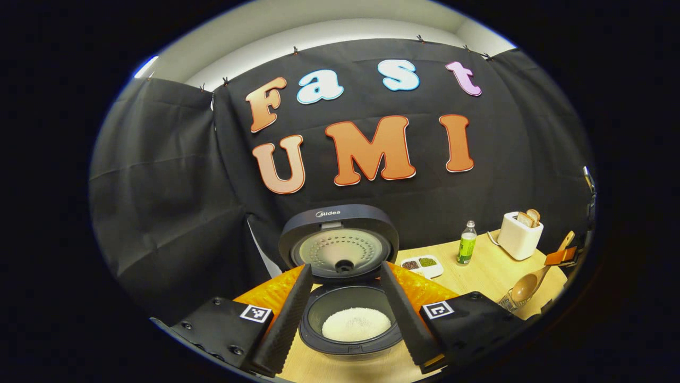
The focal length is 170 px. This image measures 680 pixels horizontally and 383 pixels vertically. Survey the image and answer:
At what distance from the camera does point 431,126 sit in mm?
601

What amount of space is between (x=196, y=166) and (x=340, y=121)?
782 mm

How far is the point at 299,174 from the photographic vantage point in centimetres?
80.8

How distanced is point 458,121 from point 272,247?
1.37 metres

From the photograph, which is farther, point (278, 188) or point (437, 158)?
point (278, 188)

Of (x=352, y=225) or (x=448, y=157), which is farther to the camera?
(x=448, y=157)

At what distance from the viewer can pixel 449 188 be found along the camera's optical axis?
642mm

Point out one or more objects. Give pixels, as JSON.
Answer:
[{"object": "small clear glass holder", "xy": [509, 301]}, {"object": "rice cooker", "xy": [348, 324]}]

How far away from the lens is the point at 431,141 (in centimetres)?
61.7

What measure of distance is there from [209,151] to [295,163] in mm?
567

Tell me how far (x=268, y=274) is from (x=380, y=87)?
149.4 cm

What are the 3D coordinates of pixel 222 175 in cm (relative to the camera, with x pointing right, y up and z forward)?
(-71.5, 12.5, 84.4)

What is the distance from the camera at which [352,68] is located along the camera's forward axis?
0.62m

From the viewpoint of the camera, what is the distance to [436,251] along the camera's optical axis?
63.3 cm

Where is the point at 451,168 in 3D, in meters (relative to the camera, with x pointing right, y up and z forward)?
(0.485, 0.127, 0.620)

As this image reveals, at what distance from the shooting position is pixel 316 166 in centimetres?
76.8

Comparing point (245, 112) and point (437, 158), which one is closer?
point (437, 158)

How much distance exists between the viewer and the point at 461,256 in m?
0.48
